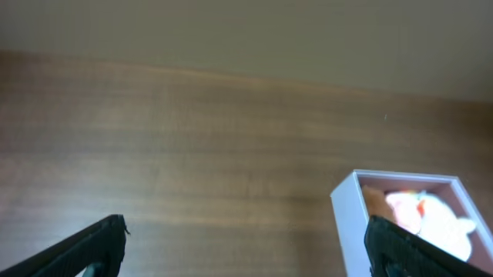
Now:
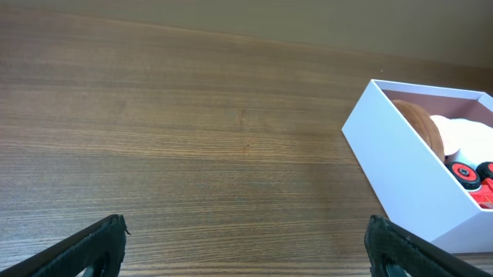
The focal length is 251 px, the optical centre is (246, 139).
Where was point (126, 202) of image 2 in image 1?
[162, 266]
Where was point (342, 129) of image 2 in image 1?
[330, 196]
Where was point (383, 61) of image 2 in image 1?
[390, 104]
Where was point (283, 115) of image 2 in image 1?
[282, 180]
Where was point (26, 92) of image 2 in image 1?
[87, 161]
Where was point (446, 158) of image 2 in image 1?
hidden
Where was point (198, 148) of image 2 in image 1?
[212, 216]
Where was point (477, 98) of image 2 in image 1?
[448, 183]
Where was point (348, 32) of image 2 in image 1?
[359, 75]
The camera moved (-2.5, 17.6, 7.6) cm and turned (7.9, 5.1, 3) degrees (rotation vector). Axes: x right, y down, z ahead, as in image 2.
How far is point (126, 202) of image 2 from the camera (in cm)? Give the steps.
In image 1: (162, 266)
Lens distortion: small
Without the rotation = (162, 266) rotated by (-7.9, -5.1, -3) degrees = (136, 324)
Disparity in y = 324 − 202 = 122 px
Pixels from centre = 324 − 139 = 185 px
Depth = (focal length × move down − pixels from centre × move ahead) ÷ disparity = (251 × 17.6 − 185 × 7.6) ÷ 122 = (4417.6 − 1406) ÷ 122 = 3011.6 ÷ 122 = 24.7 cm
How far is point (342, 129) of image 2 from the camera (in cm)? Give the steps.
In image 1: (330, 196)
Lens distortion: small
Without the rotation = (330, 196) rotated by (-7.9, -5.1, -3) degrees = (312, 228)
Disparity in y = 228 − 129 = 99 px
Pixels from centre = 228 − 139 = 89 px
Depth = (focal length × move down − pixels from centre × move ahead) ÷ disparity = (251 × 17.6 − 89 × 7.6) ÷ 99 = (4417.6 − 676.4) ÷ 99 = 3741.2 ÷ 99 = 37.8 cm
